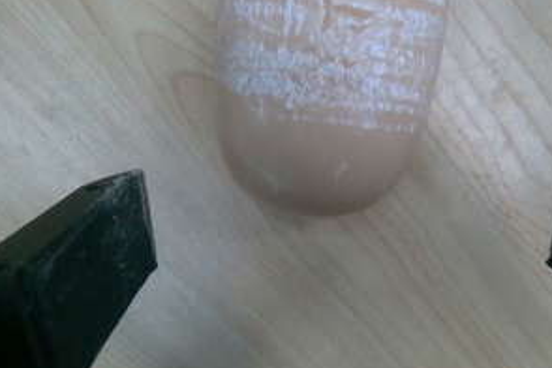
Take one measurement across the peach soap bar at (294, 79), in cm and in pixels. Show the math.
Physical span ≈ 5.4 cm
Opposite edges: (218, 79), (434, 79)
Span in the image = 434 - 218 = 216 px
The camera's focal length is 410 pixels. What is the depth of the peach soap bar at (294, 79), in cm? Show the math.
Depth = focal length × physical span / span in the image = 410 × 5.4 / 216 = 10.2 cm
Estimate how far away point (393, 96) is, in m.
0.10
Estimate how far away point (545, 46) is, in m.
0.12
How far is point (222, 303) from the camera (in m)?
0.14
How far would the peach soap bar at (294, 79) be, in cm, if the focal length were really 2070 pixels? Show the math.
Depth = focal length × physical span / span in the image = 2070 × 5.4 / 216 = 51.8 cm
